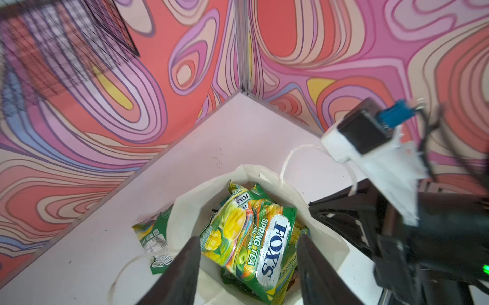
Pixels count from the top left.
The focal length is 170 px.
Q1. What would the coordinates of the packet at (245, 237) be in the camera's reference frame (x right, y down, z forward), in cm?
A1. -0.2, 13.4, 27.7

